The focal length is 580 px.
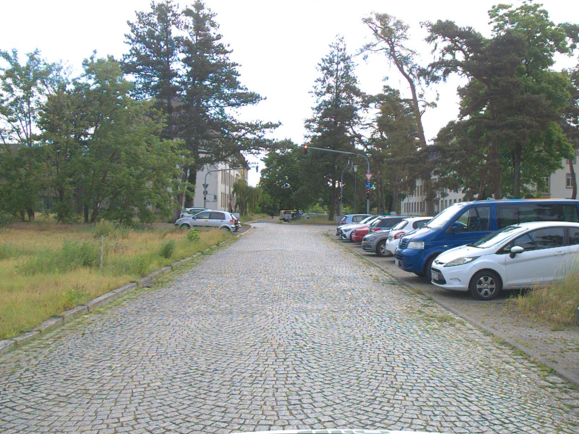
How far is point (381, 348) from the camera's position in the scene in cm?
665

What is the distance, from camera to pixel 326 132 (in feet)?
261

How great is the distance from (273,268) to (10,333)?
30.6ft

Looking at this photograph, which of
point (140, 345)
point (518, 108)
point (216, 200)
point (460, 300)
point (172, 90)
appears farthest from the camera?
point (216, 200)

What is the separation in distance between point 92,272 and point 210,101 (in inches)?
1612

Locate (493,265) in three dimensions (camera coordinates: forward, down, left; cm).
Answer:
(1134, 91, -402)

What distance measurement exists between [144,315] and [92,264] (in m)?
5.21

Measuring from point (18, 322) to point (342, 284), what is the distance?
726cm

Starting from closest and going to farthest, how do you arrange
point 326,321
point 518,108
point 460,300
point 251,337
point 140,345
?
point 140,345 → point 251,337 → point 326,321 → point 460,300 → point 518,108

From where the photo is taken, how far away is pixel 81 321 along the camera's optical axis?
8550mm

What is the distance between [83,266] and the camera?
13.4 m

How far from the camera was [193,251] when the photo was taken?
2047cm

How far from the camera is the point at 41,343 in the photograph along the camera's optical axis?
723 centimetres

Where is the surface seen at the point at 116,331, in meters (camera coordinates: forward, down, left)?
(7.67, 1.41, 2.24)

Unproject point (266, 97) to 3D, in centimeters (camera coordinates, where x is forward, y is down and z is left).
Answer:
(5921, -1158, 235)

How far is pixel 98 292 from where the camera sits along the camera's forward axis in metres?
10.6

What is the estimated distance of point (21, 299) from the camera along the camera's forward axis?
954 centimetres

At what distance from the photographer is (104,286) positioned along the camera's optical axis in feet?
36.9

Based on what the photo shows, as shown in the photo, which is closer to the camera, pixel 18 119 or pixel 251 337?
pixel 251 337

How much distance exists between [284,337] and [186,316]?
2.20 metres

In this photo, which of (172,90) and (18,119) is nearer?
(18,119)

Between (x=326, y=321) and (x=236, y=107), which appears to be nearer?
(x=326, y=321)

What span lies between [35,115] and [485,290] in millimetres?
30139
